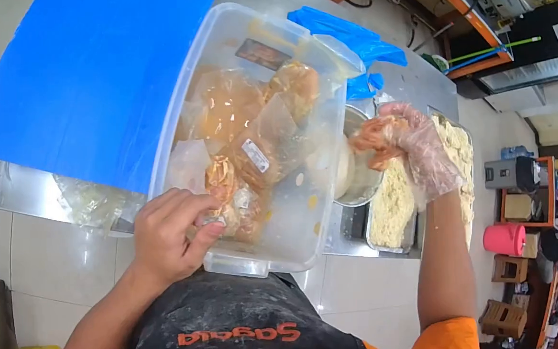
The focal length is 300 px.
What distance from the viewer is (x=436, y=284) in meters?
0.371

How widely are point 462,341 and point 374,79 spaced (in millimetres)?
771

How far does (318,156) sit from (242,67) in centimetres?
25.7

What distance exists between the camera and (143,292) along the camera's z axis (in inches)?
12.09

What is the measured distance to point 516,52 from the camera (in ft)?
5.202

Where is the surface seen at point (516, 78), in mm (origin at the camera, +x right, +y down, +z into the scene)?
(2173, -958, 1967)

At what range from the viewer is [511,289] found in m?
2.563

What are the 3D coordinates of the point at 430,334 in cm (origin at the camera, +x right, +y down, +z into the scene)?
(21.6, 22.3, 33.4)

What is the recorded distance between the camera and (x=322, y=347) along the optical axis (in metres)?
0.243

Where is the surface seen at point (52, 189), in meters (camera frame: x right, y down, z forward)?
(-0.448, 0.017, 0.458)

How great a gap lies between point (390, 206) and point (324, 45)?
20.33 inches

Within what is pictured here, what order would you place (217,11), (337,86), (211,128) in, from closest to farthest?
(217,11)
(337,86)
(211,128)

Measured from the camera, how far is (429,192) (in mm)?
374

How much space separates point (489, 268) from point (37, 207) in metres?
3.513

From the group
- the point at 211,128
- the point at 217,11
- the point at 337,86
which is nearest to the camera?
the point at 217,11

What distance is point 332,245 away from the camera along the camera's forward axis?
74.8 cm

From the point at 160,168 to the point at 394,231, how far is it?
0.674m

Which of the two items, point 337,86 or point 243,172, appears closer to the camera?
point 337,86

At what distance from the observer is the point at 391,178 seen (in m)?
0.838

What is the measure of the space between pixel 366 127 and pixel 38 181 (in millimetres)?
626

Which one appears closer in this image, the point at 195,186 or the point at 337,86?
the point at 195,186

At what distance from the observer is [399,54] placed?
0.724m
